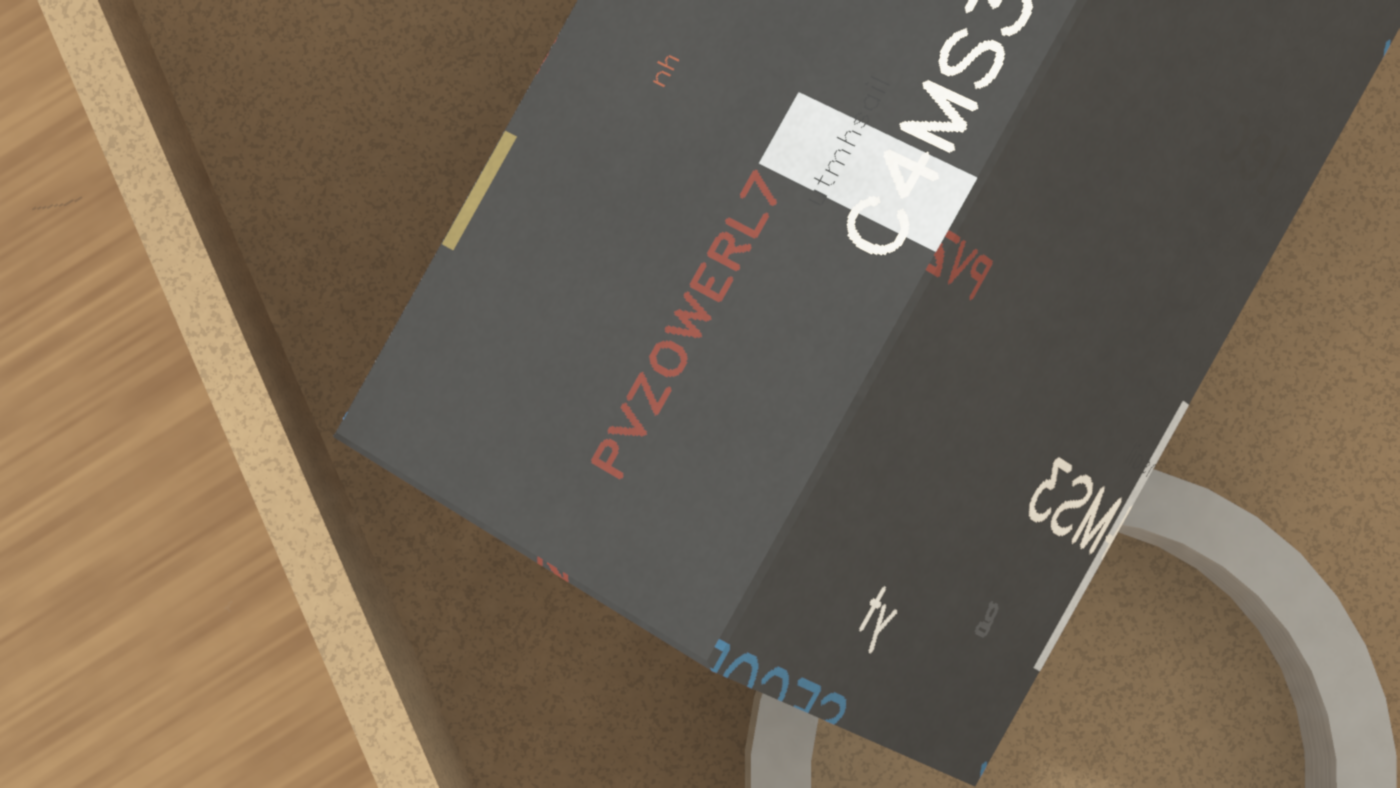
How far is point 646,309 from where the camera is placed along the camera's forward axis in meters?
0.450

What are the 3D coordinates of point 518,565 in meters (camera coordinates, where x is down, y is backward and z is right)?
(0.026, -0.537, -0.027)

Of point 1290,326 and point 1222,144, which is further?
point 1290,326

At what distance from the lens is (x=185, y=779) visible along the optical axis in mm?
537

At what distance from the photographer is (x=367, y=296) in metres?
0.539

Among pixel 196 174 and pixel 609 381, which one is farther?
pixel 196 174

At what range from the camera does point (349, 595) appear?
465 mm

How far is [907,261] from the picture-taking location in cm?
43.2

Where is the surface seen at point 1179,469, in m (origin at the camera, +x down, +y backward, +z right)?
(0.011, -0.540, 0.073)

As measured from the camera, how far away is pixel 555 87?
0.467 m

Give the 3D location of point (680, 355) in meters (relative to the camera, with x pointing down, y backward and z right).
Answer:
(-0.005, -0.445, -0.002)

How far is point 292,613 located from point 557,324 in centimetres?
10.3

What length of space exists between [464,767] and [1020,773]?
8.3cm

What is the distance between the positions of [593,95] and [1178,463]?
125 millimetres

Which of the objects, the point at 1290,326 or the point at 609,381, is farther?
the point at 1290,326

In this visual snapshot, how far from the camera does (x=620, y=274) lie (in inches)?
17.85

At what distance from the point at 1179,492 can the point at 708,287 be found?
102 mm

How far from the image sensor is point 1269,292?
0.542 m

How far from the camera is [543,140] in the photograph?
0.466 meters

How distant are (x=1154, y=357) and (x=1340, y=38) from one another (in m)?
0.050

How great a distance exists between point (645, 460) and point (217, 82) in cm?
13.0
